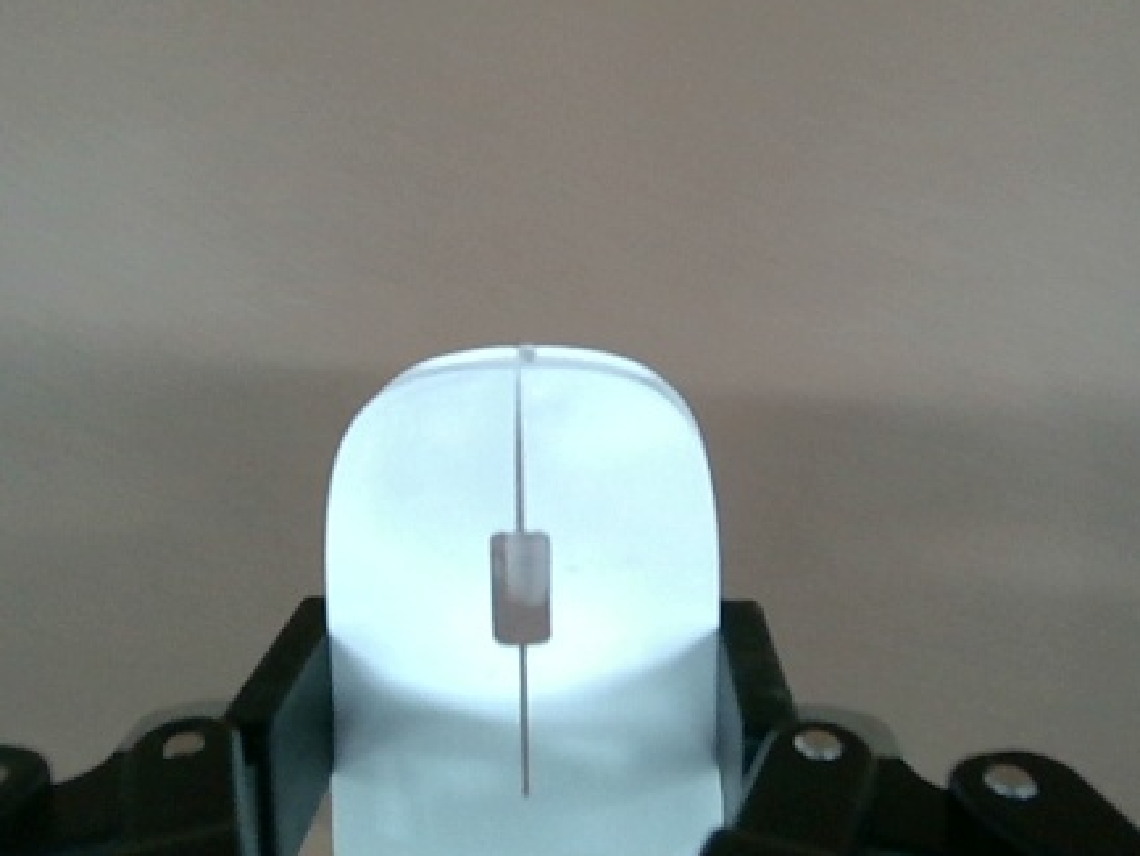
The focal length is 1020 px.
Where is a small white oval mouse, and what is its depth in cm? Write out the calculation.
Location: (522, 528)
Edge pixels: (330, 636), (715, 632)
Apparent span = √((715 − 330)² + (636 − 632)²) = 385 px
Real span ≈ 5.3 cm
Distance from the camera = focal length × real span / apparent span = 1020 × 5.3 / 385 = 14.0 cm
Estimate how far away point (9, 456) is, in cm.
25.2
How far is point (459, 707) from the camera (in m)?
0.140
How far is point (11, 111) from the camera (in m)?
0.255
